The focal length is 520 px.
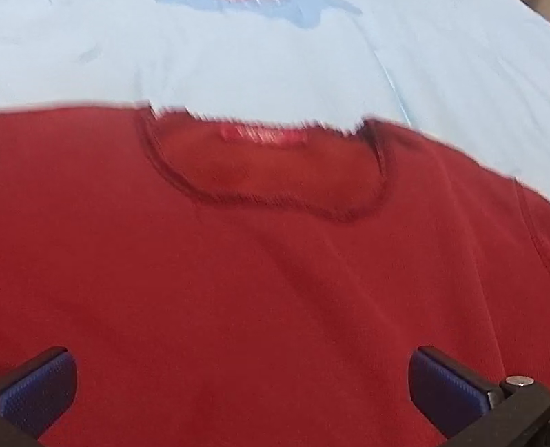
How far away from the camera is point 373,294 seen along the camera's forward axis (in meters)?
0.240

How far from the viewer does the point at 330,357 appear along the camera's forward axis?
21.1 centimetres

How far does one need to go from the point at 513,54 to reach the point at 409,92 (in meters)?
0.264

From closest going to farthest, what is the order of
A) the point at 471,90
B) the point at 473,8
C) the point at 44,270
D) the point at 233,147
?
the point at 44,270
the point at 233,147
the point at 471,90
the point at 473,8

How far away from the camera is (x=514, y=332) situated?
23.4 centimetres

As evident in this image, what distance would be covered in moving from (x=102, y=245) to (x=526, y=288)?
8.87 inches

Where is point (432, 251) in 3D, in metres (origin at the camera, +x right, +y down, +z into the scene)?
(0.085, 0.015, 0.271)

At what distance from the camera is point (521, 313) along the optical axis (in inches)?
9.59

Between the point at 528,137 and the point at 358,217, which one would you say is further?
the point at 528,137

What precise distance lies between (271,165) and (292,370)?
156 millimetres

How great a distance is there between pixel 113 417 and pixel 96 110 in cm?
23.2

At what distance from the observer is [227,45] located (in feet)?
1.635

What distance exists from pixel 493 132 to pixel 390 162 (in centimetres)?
17.0

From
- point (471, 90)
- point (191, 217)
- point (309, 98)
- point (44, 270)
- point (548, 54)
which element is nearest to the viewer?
point (44, 270)

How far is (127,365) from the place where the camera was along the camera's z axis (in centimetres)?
19.3

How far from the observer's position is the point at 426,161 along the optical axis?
13.62 inches

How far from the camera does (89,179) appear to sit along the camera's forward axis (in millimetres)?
284

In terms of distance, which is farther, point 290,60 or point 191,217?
point 290,60

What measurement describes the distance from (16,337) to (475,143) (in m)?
0.385

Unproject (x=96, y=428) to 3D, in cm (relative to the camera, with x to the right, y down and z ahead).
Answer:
(-6.4, 7.4, 17.0)

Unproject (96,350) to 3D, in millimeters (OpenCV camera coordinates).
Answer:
(-72, 51, 196)

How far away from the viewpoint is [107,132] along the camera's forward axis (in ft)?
1.056

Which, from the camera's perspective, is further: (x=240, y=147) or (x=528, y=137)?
(x=528, y=137)
